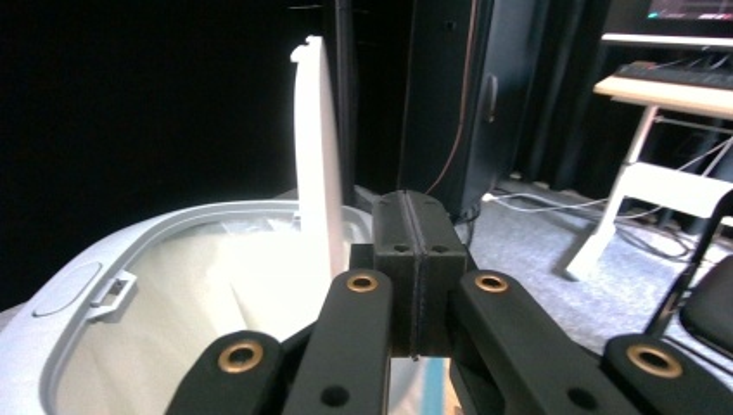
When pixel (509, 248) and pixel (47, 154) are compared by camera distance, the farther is pixel (509, 248).
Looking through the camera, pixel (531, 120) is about 2.01 m away.
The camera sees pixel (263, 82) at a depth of 1.43 m.
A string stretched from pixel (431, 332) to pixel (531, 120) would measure 2.17 m.
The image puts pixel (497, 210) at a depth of 1.95 m.
